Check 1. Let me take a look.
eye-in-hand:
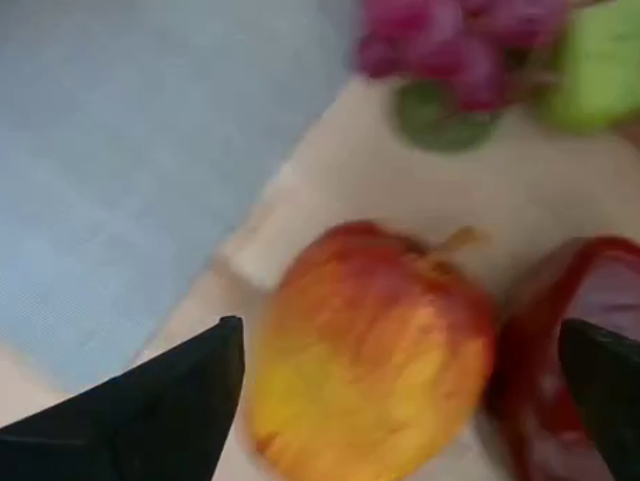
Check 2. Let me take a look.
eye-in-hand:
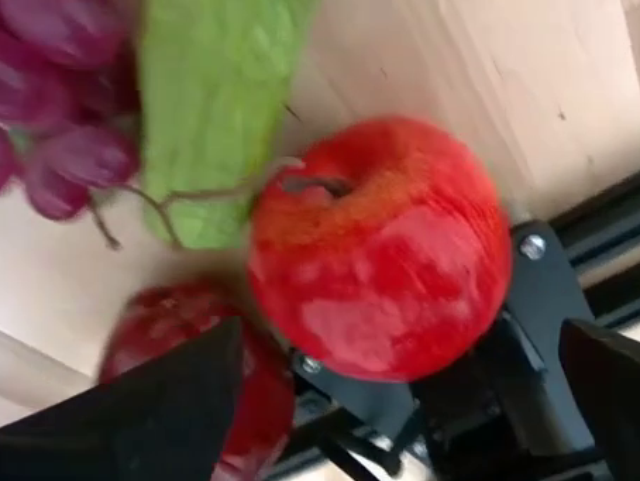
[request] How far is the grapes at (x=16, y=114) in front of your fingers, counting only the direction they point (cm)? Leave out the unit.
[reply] 0.6
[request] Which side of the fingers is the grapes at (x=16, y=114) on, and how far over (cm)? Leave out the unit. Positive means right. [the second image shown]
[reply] -8.6
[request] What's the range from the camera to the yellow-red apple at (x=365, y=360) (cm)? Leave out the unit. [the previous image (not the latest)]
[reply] 12.6
